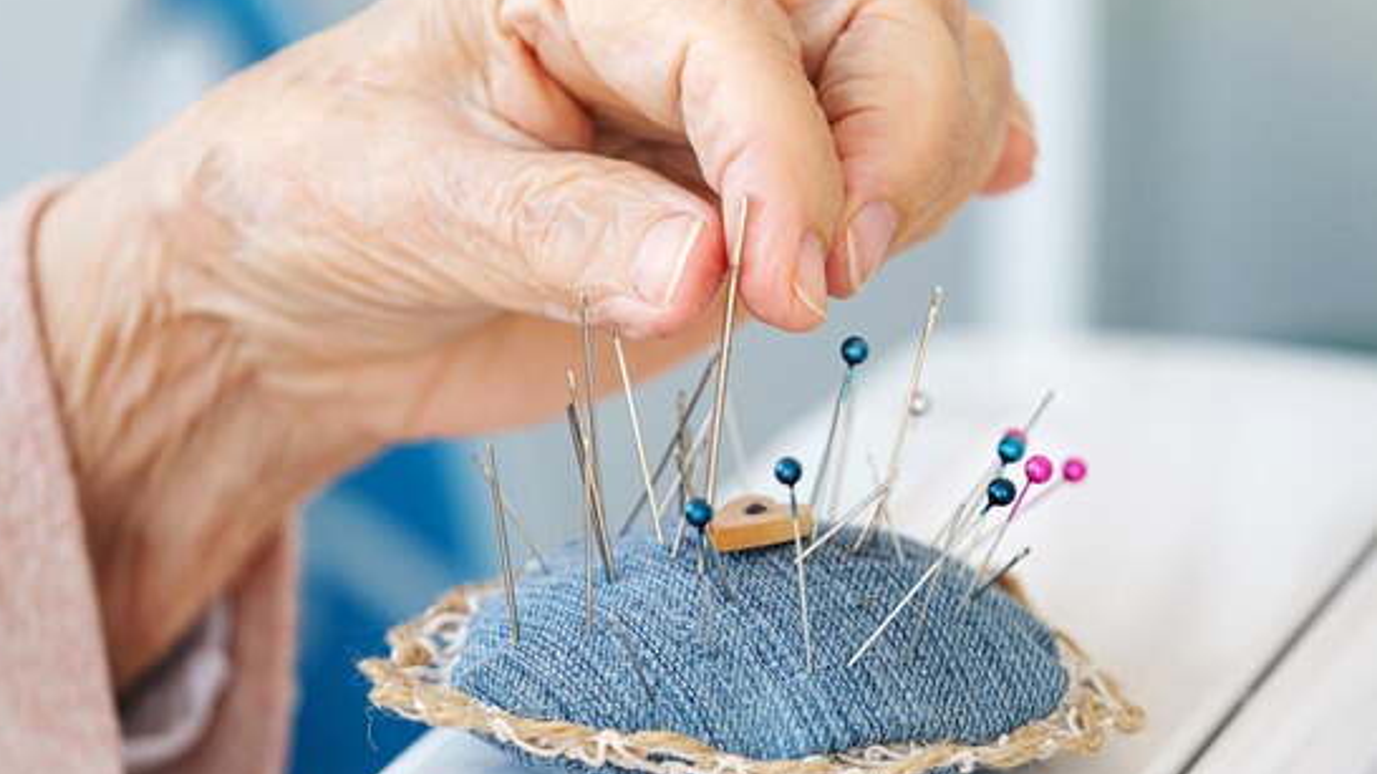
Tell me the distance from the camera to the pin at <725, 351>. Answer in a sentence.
That's 17 in.
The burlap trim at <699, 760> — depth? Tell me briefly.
Around 17 in.
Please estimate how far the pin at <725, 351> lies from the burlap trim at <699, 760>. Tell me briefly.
approx 2 in
